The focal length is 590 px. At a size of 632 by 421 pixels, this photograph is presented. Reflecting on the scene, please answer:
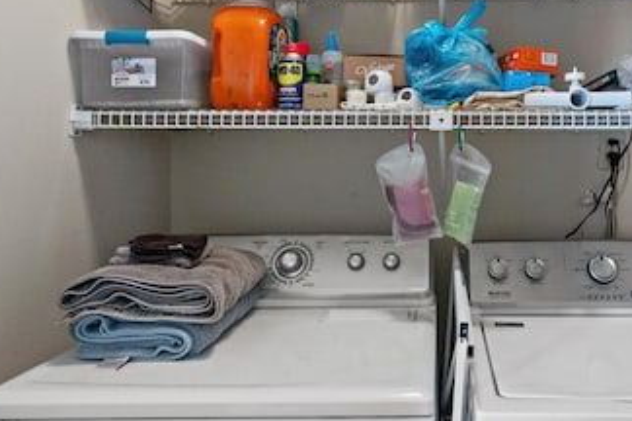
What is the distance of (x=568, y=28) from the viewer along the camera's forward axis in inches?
69.0

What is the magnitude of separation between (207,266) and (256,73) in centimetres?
50

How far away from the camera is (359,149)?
195cm

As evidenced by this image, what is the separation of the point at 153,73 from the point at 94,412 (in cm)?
82

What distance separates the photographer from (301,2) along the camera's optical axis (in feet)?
6.38

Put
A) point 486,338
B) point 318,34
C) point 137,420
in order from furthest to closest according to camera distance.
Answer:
point 318,34 → point 486,338 → point 137,420

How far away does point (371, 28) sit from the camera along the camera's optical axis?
190 centimetres

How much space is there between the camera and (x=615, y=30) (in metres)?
1.71

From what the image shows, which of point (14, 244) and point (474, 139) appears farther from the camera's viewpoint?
point (474, 139)

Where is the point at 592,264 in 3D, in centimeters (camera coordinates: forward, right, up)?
(153, 77, -15)

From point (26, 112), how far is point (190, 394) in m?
0.77

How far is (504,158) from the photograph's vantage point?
1.85 meters

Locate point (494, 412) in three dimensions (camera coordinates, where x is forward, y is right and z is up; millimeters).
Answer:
(922, 288, -324)

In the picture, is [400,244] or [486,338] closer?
[486,338]

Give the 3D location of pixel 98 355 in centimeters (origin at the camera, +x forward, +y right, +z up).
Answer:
(134, -42, -29)

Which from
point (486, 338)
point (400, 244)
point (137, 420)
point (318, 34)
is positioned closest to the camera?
point (137, 420)

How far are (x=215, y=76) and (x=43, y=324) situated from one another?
0.71m

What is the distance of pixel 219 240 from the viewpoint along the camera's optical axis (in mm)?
1859

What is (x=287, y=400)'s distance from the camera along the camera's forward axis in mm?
1072

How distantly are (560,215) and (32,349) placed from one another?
1485 mm

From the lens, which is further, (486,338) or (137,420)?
(486,338)

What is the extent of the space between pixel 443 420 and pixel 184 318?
636 millimetres

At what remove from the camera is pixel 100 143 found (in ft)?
5.77
